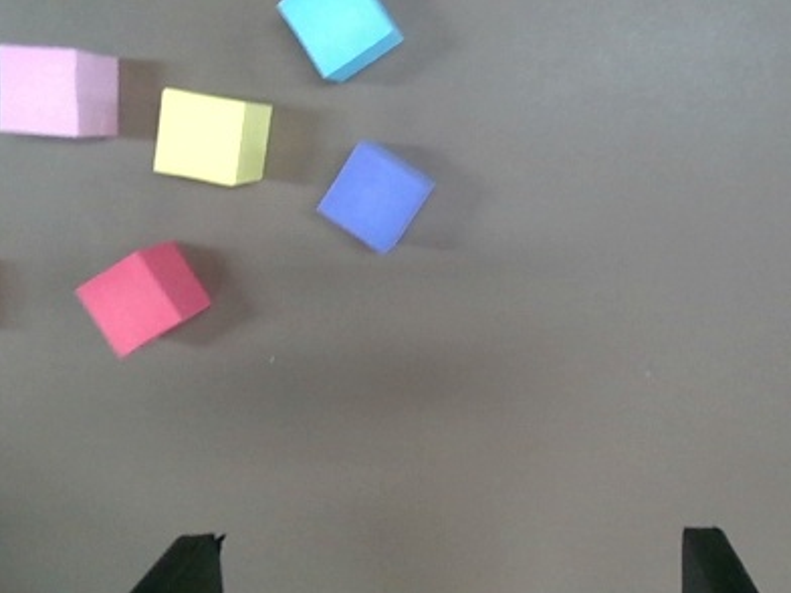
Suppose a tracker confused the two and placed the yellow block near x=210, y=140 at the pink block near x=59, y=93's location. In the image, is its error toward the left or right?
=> Left.
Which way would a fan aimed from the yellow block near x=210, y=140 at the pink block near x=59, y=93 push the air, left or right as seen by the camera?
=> Left.
